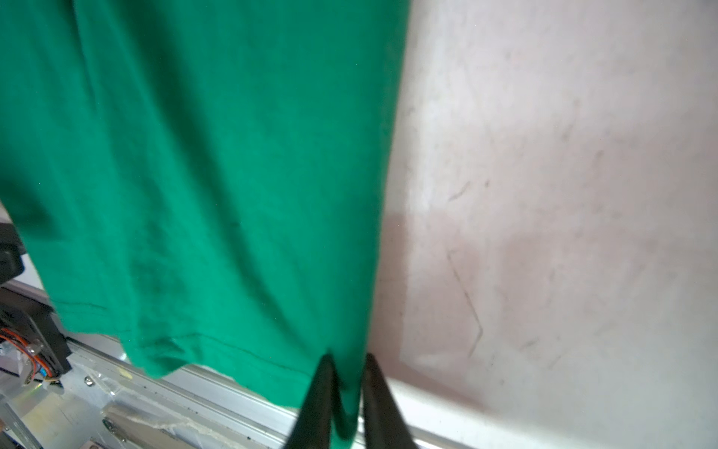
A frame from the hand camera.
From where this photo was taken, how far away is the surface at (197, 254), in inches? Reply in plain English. In camera coordinates, the surface at (197, 254) has a depth of 3.8 inches.
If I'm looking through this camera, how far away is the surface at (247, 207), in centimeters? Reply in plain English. The distance from the camera to the surface at (247, 207) is 8.0 centimeters.
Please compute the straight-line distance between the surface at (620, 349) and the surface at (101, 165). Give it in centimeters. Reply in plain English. From the surface at (620, 349) to the surface at (101, 165) it is 17.6 centimeters.
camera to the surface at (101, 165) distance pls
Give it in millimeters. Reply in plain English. The z-distance from the camera to the surface at (101, 165) is 97 millimeters.
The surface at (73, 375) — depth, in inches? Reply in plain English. The distance between the lens and the surface at (73, 375) is 9.5 inches.
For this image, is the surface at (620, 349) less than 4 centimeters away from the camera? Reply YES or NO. NO.
